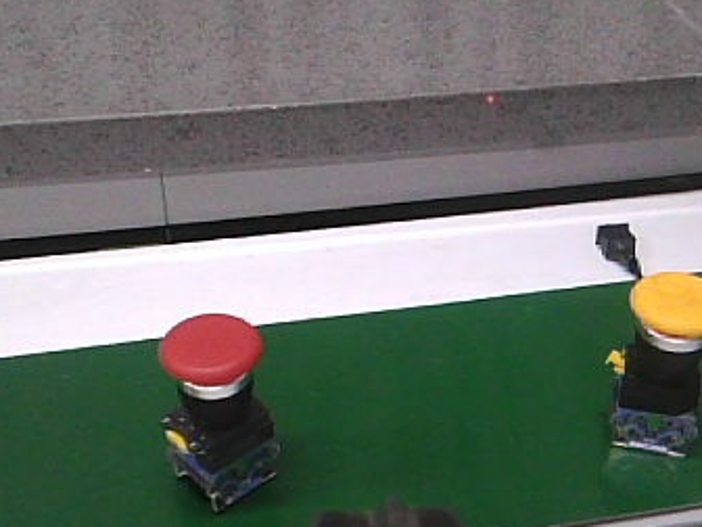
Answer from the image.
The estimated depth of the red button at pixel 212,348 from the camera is 38.7 centimetres.
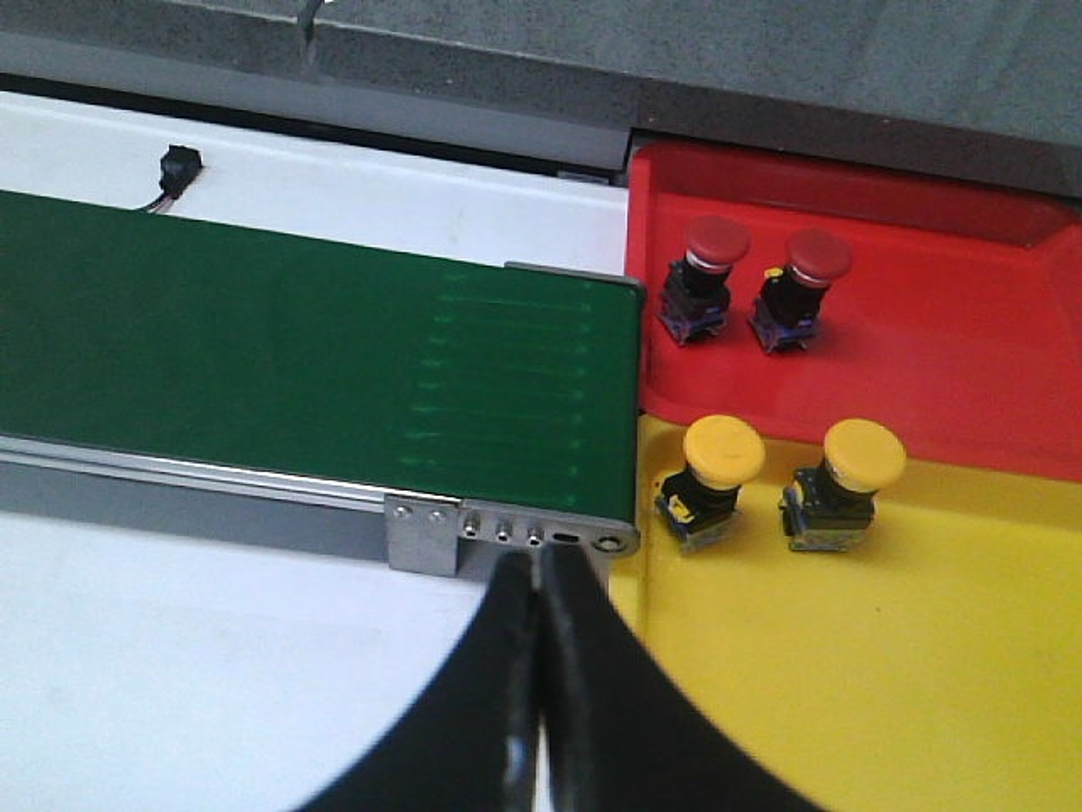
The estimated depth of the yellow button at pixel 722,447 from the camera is 38.8 centimetres.
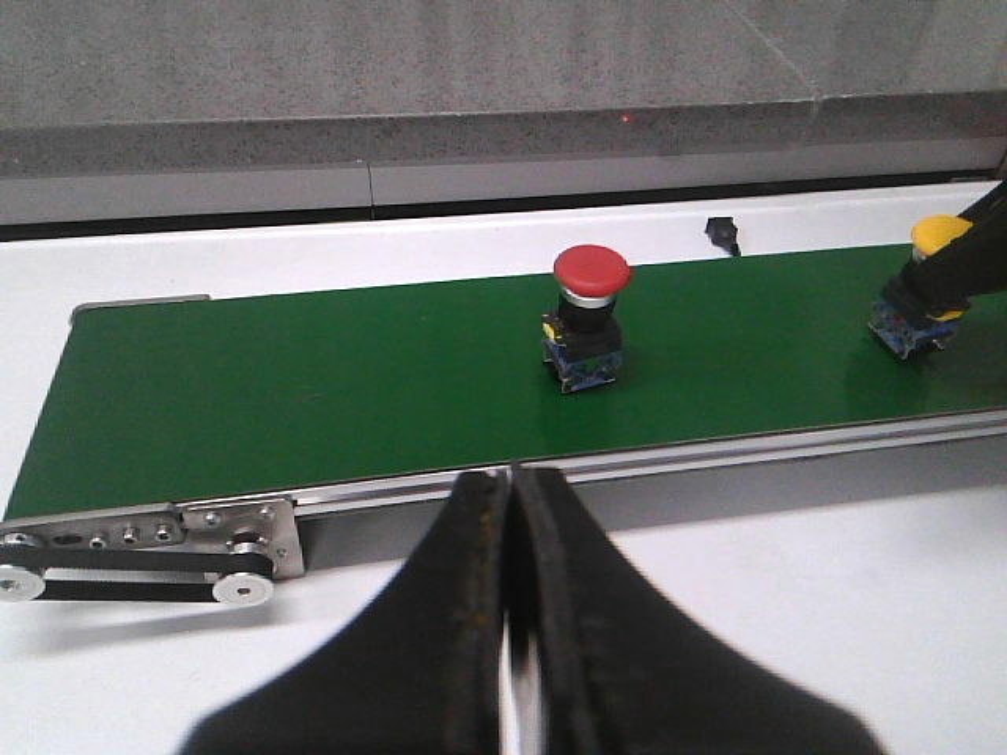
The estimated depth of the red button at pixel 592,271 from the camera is 37.3 centimetres.
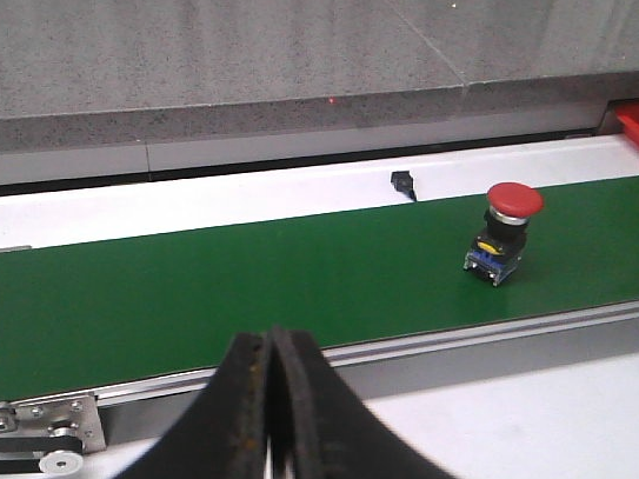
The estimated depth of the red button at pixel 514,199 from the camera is 42.6 centimetres.
